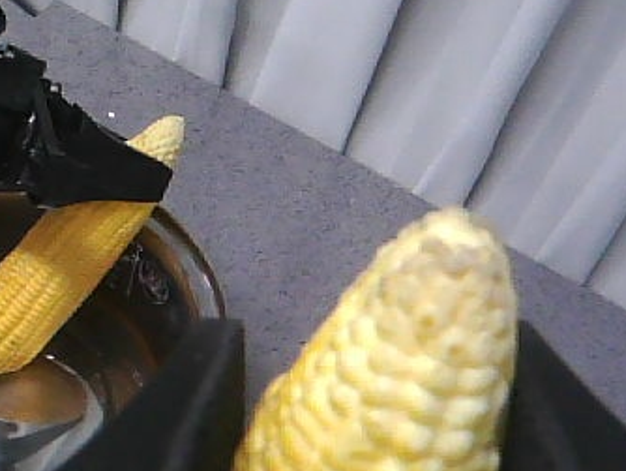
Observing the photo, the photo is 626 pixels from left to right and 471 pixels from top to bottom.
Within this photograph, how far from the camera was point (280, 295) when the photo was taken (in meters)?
0.733

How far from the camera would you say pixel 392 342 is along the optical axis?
0.326ft

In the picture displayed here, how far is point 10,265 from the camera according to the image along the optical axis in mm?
549

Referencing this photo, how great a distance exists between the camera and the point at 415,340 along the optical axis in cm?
9.9

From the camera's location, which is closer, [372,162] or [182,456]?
[182,456]

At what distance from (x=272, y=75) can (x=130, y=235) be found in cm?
32.9

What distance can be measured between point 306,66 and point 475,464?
0.740 metres

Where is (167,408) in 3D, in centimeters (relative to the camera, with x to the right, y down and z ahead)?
(-1.4, 1.7, 9.5)

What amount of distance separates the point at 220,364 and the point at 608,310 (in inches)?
30.31

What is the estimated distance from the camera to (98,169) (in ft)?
1.610

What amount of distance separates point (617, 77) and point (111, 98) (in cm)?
43.7

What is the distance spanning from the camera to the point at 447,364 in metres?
0.098

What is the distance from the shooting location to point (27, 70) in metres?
0.483

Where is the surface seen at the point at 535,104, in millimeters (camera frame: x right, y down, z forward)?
(188, -111, 768)

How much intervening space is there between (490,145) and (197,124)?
0.860 feet

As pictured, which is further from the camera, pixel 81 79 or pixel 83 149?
pixel 81 79

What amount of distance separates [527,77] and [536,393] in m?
0.669

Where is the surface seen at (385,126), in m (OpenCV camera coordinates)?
(0.066, -0.099, 0.841)

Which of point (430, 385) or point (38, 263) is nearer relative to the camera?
point (430, 385)

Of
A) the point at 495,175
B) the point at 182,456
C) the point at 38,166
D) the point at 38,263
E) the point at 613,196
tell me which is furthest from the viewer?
the point at 495,175

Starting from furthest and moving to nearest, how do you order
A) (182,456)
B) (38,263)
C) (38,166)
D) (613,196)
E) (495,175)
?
(495,175)
(613,196)
(38,263)
(38,166)
(182,456)

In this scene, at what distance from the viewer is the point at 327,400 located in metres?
0.100

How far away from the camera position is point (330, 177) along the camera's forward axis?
0.838 meters
